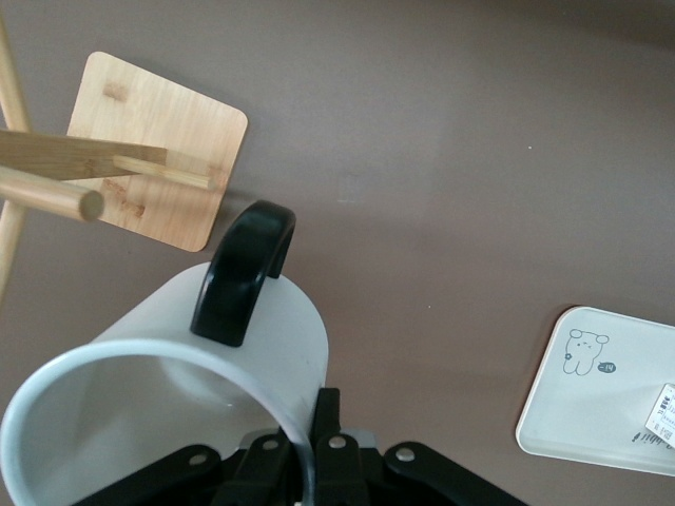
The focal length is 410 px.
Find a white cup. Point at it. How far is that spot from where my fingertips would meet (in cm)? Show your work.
Where the fingertips would meet: at (315, 412), depth ≈ 16.4 cm
White cup: at (153, 389), depth ≈ 18.3 cm
Forward = object depth - fingertip depth = 18.3 - 16.4 = 1.9 cm
Right of the fingertips ≈ -7.4 cm
Down from the fingertips ≈ -0.3 cm
Straight-line distance = √(forward² + right² + down²) = √(1.9² + (-7.4)² + (-0.3)²) = 7.6 cm
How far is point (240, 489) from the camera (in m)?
0.091
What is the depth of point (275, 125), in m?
0.433
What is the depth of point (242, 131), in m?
0.425
